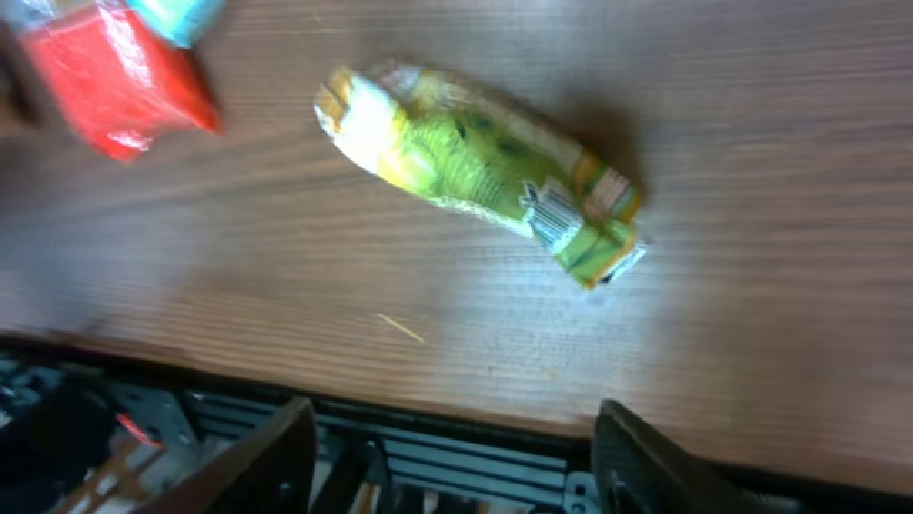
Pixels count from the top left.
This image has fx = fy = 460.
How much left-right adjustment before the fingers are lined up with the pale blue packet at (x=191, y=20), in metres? Looks like 0.122 m left.
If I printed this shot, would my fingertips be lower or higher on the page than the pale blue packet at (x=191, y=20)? The fingertips are lower in the shot.
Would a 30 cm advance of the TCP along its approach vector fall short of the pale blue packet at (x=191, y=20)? No.
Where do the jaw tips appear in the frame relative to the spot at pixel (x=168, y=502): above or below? The jaw tips appear above the spot at pixel (x=168, y=502) in the frame.
